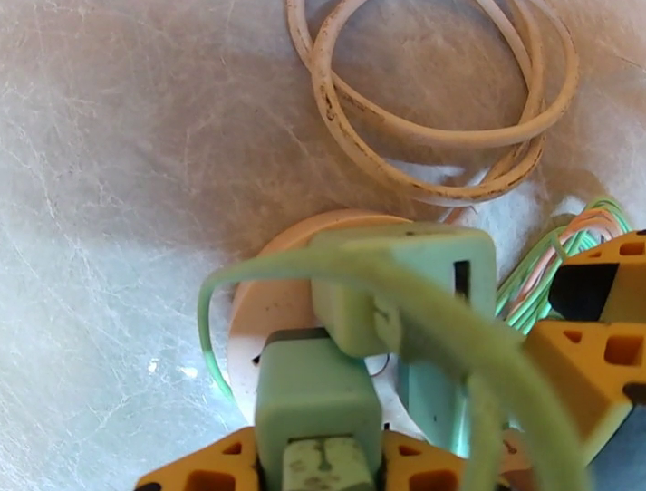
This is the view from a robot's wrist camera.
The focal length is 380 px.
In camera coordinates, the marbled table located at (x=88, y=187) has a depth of 132 mm.
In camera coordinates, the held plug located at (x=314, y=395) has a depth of 68 mm.
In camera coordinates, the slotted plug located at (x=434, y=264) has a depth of 78 mm.
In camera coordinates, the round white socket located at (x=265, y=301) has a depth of 115 mm.
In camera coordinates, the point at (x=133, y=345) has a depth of 147 mm.
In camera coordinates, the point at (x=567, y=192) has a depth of 163 mm.
